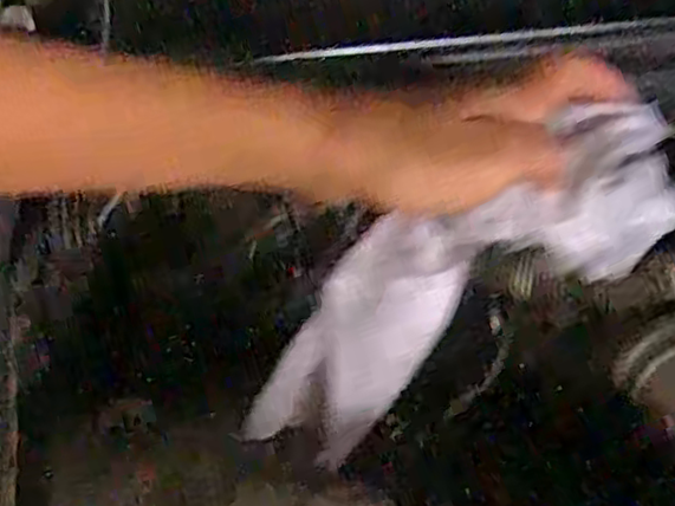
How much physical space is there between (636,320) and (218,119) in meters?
0.557

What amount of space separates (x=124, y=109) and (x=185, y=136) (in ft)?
0.084

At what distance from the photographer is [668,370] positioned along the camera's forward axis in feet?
2.395

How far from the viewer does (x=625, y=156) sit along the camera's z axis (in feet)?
1.217

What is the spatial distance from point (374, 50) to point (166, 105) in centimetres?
24.2

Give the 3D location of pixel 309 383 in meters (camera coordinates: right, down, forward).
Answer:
(-0.016, 0.074, 0.457)

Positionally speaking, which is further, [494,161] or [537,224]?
[537,224]

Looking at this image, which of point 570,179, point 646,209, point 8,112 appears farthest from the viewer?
point 646,209

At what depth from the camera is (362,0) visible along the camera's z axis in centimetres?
70.9

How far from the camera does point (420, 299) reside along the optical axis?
1.385ft

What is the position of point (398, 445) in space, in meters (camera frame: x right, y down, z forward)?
(0.061, 0.190, 0.798)

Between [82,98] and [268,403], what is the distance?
0.222 meters

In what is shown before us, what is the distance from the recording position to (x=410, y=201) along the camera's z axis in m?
0.324

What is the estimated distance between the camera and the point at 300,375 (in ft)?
1.465

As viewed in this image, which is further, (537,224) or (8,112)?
(537,224)

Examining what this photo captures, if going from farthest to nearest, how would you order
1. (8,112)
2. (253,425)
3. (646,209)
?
(253,425)
(646,209)
(8,112)

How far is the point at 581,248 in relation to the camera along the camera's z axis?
37.8 centimetres

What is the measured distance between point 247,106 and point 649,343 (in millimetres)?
557

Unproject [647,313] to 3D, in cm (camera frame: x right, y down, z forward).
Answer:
(28.2, 5.6, 74.5)

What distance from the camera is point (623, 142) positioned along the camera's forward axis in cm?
36.2

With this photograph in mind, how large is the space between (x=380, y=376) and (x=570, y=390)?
0.382 metres

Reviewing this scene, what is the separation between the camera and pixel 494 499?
0.760 meters

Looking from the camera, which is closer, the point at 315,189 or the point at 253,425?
the point at 315,189
